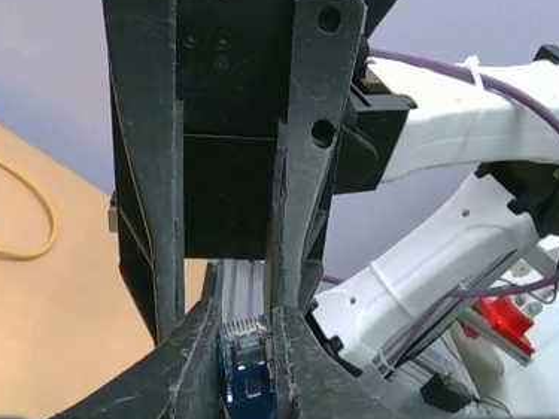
Point (321, 8) has a depth from the camera of 17.1 cm.
Point (500, 166) has a depth from the camera of 47.5 cm.
Point (510, 303) has a depth from the camera of 142.6 cm.
Point (85, 269) has a depth from the camera of 60.6 cm.
Point (301, 199) has a depth from the camera of 16.9 cm.
